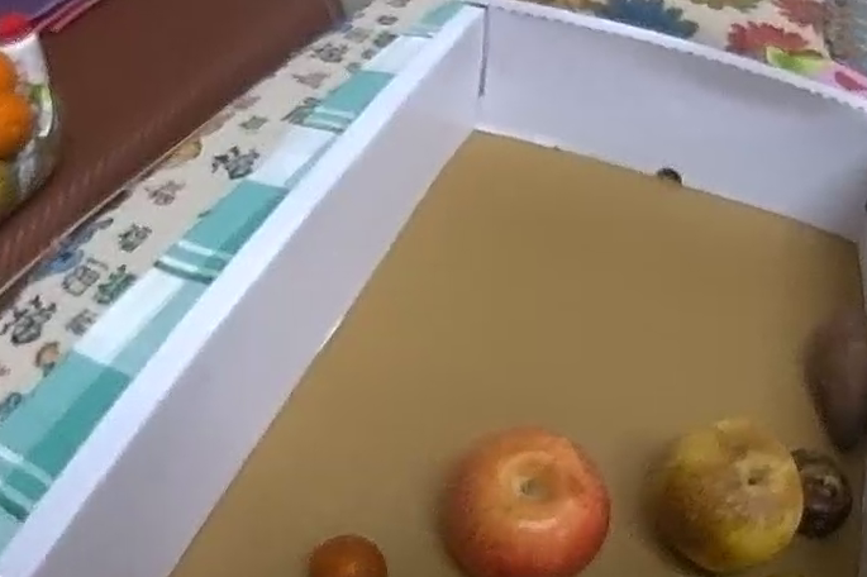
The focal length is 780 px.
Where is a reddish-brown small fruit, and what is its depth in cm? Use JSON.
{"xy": [347, 573], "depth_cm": 30.0}
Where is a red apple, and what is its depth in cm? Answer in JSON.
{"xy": [524, 494], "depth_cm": 29.1}
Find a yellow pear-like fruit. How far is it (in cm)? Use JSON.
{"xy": [727, 494], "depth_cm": 28.4}
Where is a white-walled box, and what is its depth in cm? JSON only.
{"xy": [224, 295], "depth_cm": 30.6}
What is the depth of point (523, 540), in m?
0.284
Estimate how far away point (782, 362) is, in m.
0.386
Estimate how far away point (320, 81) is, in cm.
60.3
